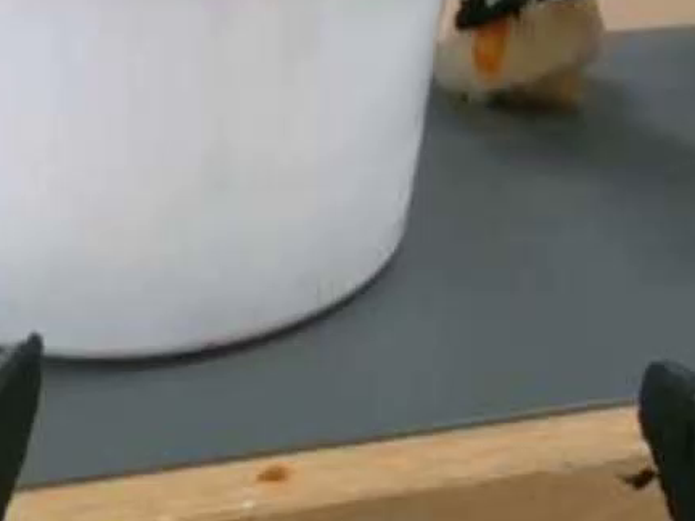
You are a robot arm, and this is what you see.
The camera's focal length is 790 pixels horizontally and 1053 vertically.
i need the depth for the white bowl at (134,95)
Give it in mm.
About 202 millimeters from the camera.
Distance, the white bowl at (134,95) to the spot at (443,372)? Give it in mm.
It comes to 106 millimeters.
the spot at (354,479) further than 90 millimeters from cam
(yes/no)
yes
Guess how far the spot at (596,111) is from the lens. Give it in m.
Close to 0.45 meters.
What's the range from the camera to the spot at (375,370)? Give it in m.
Estimated at 0.24 meters.
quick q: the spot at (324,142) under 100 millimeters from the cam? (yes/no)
no
